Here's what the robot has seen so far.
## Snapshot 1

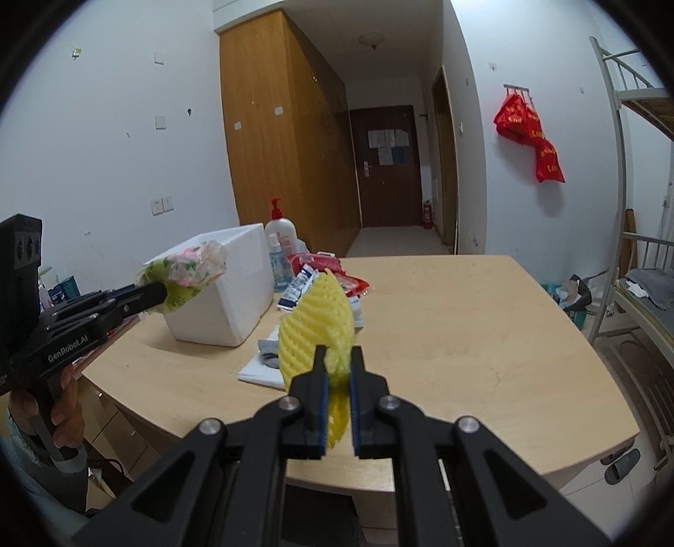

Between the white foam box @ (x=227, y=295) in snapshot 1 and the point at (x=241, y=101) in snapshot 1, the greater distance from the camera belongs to the point at (x=241, y=101) in snapshot 1.
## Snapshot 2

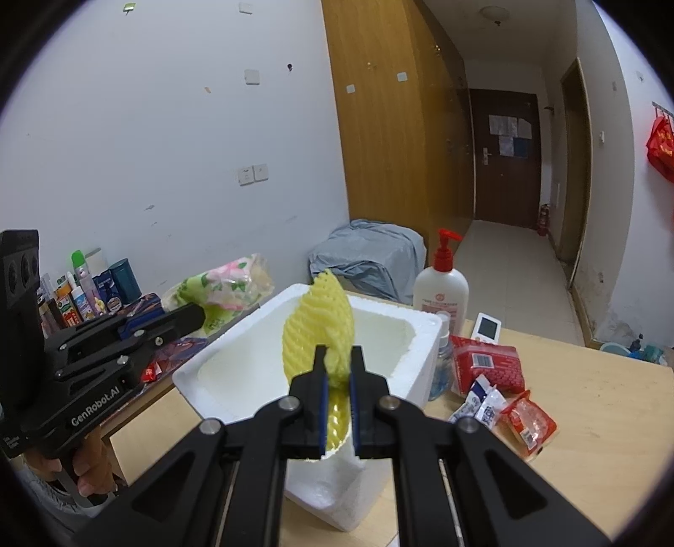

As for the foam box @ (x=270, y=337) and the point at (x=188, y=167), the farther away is the point at (x=188, y=167).
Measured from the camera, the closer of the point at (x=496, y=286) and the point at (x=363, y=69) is the point at (x=363, y=69).
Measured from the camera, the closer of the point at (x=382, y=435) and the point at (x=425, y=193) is the point at (x=382, y=435).
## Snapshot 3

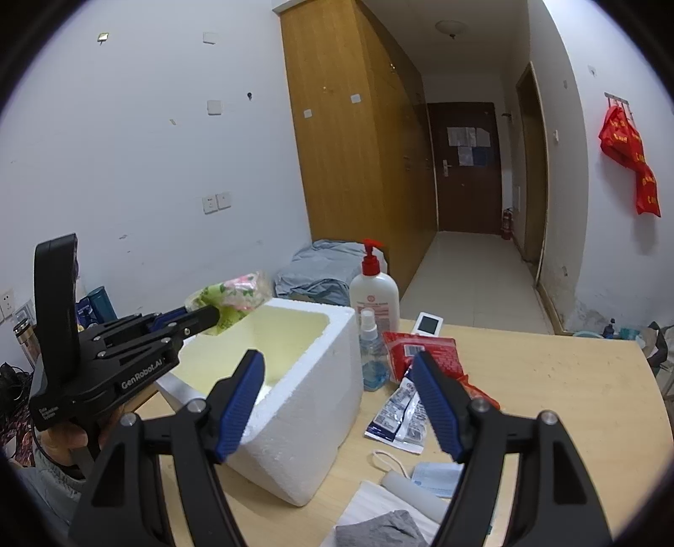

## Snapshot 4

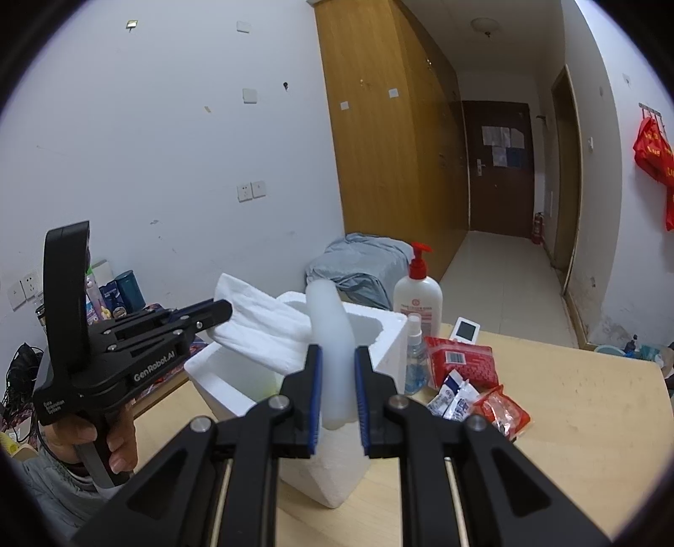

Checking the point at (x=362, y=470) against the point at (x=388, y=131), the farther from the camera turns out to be the point at (x=388, y=131).
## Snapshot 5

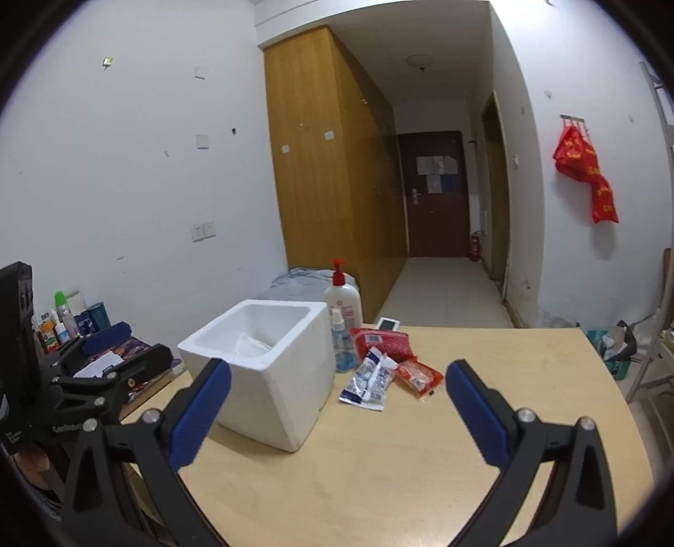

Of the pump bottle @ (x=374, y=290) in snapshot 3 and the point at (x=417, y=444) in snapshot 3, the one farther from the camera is the pump bottle @ (x=374, y=290) in snapshot 3.
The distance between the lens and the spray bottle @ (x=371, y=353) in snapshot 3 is 0.34 meters.
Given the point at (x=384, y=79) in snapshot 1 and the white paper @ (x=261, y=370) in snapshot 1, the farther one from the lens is the point at (x=384, y=79) in snapshot 1.
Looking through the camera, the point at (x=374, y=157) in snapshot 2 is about 1.50 meters away.
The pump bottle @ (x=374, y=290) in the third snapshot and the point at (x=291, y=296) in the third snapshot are 1.15 meters apart.
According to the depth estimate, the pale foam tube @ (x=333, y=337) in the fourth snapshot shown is 0.13 meters from the camera.
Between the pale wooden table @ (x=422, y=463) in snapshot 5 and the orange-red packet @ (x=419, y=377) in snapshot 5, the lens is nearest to the pale wooden table.
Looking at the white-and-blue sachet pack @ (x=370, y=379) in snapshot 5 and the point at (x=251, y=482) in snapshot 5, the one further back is the white-and-blue sachet pack @ (x=370, y=379) in snapshot 5.
